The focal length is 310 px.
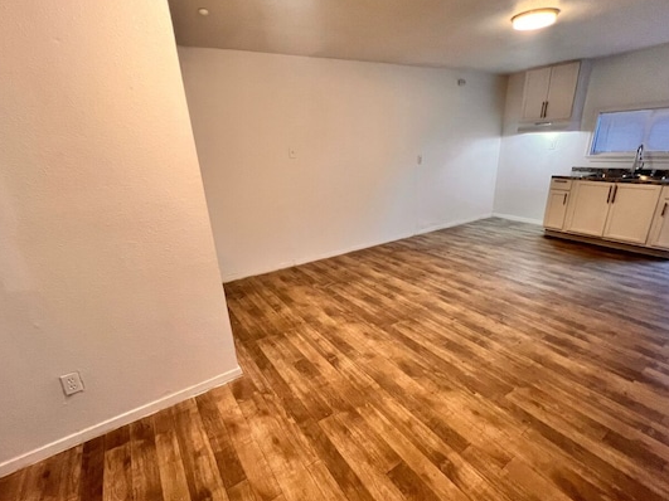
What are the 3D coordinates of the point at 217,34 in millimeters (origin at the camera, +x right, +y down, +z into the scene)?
(-1009, -1862, 2745)

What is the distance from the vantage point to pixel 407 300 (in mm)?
2964

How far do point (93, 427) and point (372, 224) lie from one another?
3704mm

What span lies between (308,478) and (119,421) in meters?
1.12

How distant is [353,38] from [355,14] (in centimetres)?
60

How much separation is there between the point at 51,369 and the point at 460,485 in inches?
78.0

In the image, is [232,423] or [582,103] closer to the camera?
[232,423]

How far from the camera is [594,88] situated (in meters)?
4.29

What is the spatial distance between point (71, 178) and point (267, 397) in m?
1.50

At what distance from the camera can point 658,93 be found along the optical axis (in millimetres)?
3783

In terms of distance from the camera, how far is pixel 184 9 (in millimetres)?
2251

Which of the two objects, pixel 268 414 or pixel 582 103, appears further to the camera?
pixel 582 103

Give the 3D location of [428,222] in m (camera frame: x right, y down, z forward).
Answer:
(1.60, -0.47, 5.20)

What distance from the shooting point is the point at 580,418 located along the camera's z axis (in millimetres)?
1629

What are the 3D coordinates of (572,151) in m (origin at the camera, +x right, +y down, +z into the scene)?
(3.61, -1.49, 4.68)

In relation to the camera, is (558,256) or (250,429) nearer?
(250,429)

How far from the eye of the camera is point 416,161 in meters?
4.73

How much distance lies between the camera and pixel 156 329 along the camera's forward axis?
68.1 inches

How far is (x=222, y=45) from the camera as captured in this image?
3.03 m

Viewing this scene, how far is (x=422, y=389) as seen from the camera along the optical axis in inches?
73.6

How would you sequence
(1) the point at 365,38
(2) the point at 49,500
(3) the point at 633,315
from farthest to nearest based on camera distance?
(1) the point at 365,38 > (3) the point at 633,315 > (2) the point at 49,500

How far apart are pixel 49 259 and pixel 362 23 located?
108 inches

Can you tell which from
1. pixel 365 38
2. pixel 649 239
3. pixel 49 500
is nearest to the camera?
pixel 49 500
